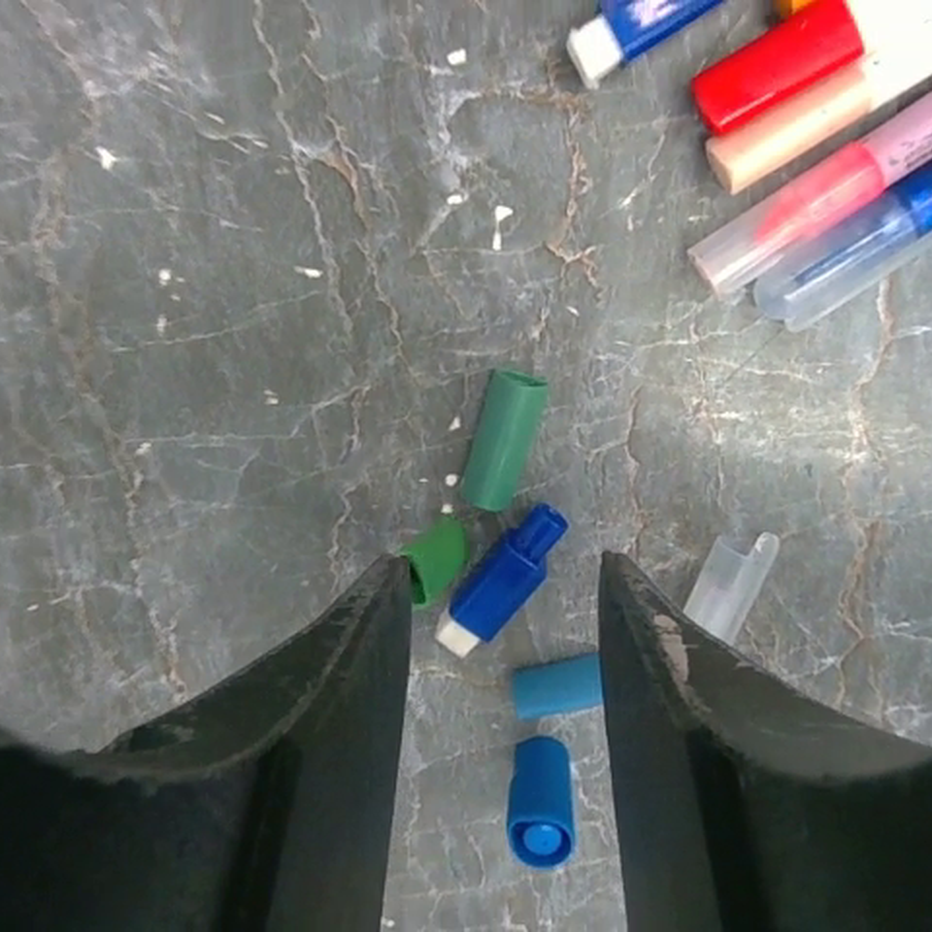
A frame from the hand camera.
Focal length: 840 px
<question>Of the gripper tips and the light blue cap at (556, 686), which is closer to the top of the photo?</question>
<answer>the gripper tips</answer>
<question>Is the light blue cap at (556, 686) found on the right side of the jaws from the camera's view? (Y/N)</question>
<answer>Y</answer>
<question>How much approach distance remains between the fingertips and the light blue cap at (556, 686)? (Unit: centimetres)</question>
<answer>roughly 0.8 cm</answer>
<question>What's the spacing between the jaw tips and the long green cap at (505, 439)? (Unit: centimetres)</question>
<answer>roughly 4.3 cm</answer>
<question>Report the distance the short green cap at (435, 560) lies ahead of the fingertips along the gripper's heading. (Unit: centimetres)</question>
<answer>roughly 2.6 cm</answer>
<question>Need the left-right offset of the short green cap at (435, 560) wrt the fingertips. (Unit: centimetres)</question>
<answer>1.6 cm to the left</answer>
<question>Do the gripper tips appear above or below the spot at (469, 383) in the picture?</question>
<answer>below</answer>
